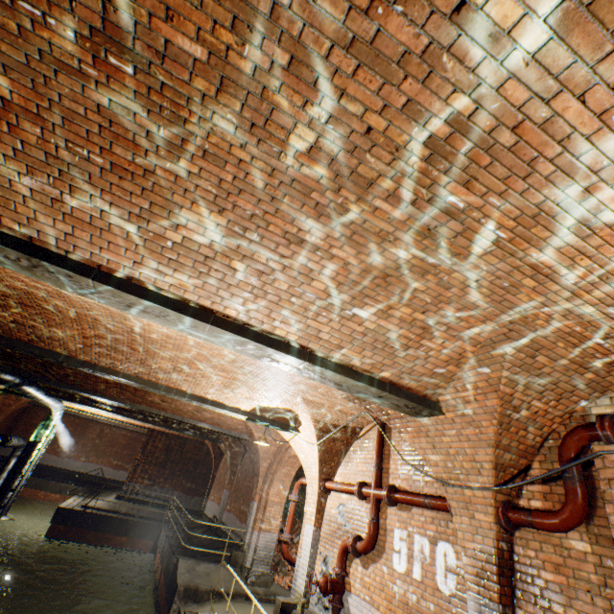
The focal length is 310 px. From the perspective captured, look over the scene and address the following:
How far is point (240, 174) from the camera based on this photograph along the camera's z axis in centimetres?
224

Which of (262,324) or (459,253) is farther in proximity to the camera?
(262,324)

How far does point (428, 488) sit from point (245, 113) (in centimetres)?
628

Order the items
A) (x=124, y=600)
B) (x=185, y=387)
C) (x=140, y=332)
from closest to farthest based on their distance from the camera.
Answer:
(x=140, y=332)
(x=185, y=387)
(x=124, y=600)

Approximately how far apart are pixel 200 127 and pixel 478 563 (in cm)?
587

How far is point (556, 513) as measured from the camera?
362 cm

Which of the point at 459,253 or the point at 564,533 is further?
the point at 564,533

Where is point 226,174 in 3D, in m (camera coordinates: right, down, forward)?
(-0.59, -0.98, 2.26)

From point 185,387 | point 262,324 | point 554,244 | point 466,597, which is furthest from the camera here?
point 185,387

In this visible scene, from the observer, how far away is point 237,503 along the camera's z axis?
46.6 ft

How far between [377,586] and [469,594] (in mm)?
2239

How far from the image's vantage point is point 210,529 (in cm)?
1539

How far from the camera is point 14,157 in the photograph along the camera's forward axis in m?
2.40

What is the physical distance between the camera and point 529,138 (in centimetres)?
164

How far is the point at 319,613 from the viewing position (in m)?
6.70

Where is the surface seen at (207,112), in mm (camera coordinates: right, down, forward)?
(-619, -1211, 1913)

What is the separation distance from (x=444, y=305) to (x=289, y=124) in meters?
2.17

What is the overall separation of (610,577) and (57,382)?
549 inches

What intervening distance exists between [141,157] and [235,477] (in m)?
17.2

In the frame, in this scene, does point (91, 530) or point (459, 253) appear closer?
point (459, 253)

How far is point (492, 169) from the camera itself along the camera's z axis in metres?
1.84

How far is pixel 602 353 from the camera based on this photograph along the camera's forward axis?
3213 mm

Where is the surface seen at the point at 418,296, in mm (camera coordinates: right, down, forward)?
(1089, -98, 2992)
